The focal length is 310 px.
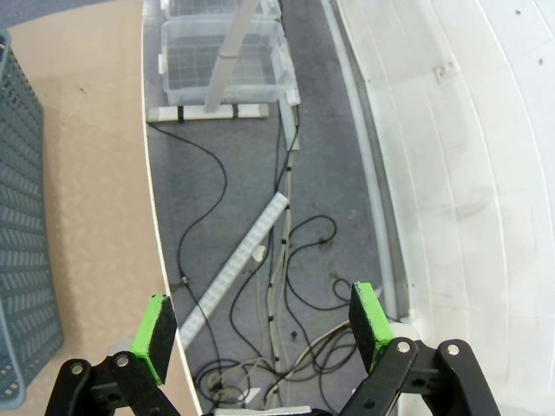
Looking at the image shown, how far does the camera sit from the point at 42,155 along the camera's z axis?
0.886 ft

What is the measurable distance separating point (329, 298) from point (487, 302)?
649 mm

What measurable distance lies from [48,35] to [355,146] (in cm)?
133.9

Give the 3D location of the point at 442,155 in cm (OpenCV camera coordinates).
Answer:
(62.3, -23.2, 106.2)

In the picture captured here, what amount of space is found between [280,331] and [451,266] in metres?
0.723

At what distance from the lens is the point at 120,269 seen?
0.934ft

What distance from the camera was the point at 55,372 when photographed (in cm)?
24.4

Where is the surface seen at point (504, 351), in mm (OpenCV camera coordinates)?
(803, 475, 836)

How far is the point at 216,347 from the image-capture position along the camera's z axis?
1126 millimetres

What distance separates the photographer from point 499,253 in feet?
2.845

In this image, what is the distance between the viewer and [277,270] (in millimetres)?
1245

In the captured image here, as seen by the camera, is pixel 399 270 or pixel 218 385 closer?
pixel 218 385

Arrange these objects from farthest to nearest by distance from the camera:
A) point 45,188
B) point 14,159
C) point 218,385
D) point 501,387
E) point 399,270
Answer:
point 399,270
point 218,385
point 501,387
point 45,188
point 14,159

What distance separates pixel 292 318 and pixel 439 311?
615mm

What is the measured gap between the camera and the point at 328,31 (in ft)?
4.923

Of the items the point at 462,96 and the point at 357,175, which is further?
the point at 357,175

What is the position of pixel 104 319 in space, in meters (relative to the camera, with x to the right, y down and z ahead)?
(-0.174, 0.103, 0.273)

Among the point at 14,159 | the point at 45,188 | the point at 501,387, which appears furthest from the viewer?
the point at 501,387

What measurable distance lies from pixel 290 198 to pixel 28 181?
1115 millimetres

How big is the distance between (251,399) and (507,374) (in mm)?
998

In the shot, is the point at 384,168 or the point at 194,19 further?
the point at 384,168

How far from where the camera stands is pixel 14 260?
180 millimetres

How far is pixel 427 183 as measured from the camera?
115.5cm
